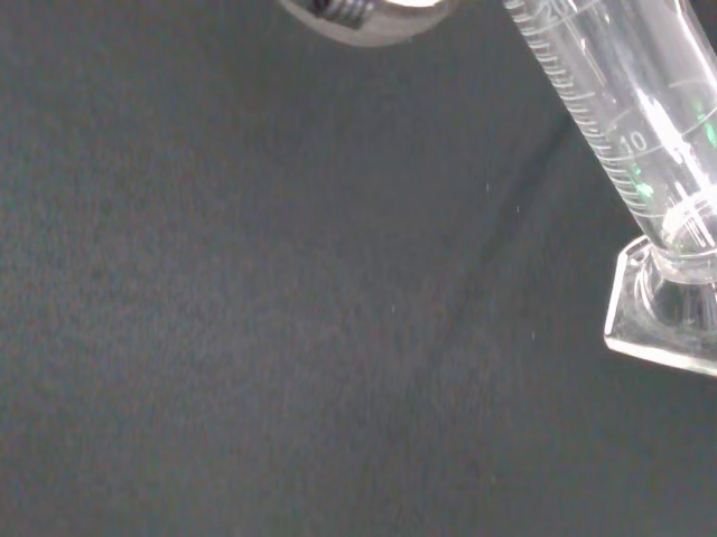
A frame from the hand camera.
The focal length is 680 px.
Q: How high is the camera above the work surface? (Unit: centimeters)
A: 29.3
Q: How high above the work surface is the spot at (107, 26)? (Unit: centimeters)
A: 0.0
